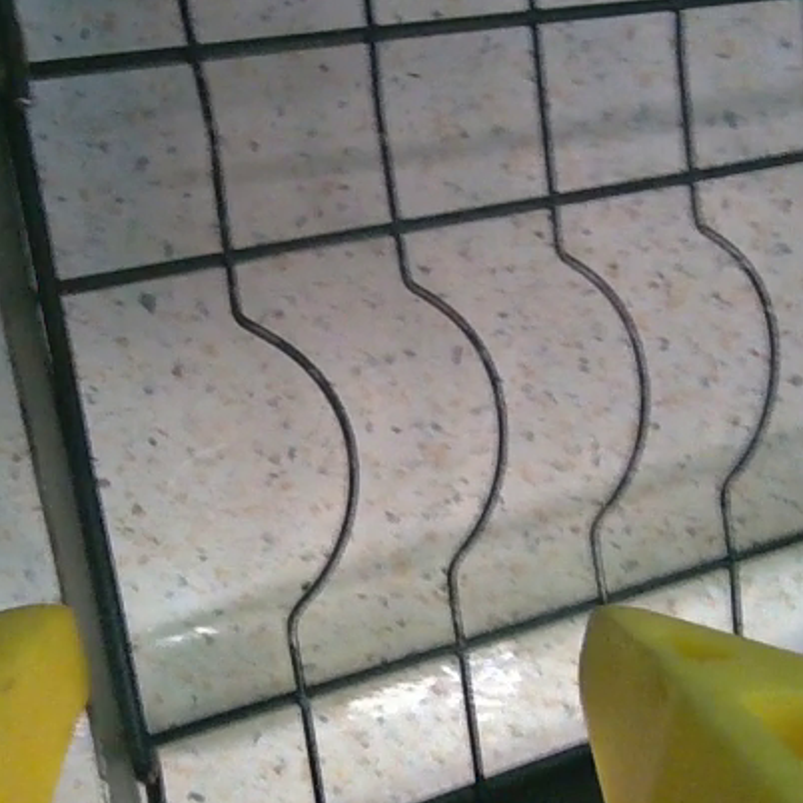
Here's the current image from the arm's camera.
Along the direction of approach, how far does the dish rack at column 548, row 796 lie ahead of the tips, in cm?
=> 6.4 cm.
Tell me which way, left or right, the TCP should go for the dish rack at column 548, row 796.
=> Right.
